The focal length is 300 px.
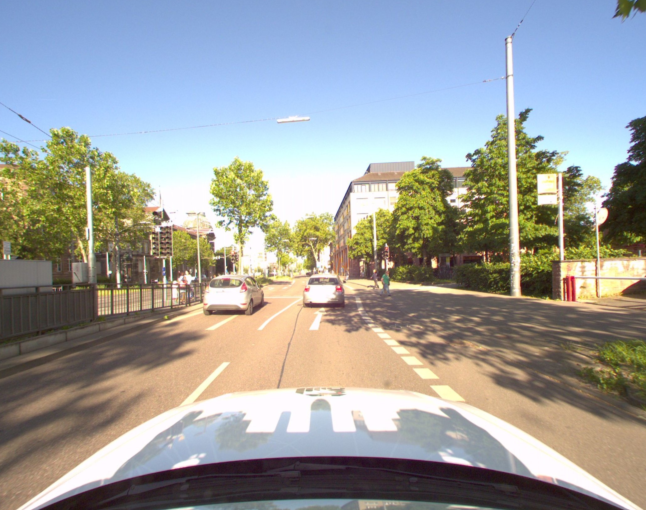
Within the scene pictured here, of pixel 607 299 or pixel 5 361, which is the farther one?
pixel 607 299

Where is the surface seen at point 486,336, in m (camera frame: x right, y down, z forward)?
(3.65, 1.82, 6.76)

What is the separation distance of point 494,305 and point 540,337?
17.5ft

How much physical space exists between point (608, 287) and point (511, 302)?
3.68 meters

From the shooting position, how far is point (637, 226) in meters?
19.2

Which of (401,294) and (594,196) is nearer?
(401,294)

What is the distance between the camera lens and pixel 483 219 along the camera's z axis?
17.4m

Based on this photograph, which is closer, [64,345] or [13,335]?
[13,335]

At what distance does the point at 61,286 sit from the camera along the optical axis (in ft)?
20.4

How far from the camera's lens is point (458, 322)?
858 cm

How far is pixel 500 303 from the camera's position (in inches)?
467

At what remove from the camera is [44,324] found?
18.8 ft

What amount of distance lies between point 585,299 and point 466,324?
7.06m

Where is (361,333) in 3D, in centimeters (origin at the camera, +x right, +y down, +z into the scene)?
(96, 196, 755)

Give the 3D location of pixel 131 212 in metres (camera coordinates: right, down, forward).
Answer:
(-26.63, -5.80, 41.71)

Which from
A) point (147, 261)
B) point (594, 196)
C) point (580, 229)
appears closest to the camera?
point (580, 229)

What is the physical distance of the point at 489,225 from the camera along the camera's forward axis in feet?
55.8

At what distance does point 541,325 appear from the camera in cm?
746

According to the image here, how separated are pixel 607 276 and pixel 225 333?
46.6ft

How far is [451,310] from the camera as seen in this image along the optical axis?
10830 mm

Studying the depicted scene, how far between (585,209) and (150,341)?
161ft

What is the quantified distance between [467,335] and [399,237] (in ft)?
79.9

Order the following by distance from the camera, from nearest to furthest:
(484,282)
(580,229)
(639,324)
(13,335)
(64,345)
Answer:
1. (13,335)
2. (64,345)
3. (639,324)
4. (484,282)
5. (580,229)
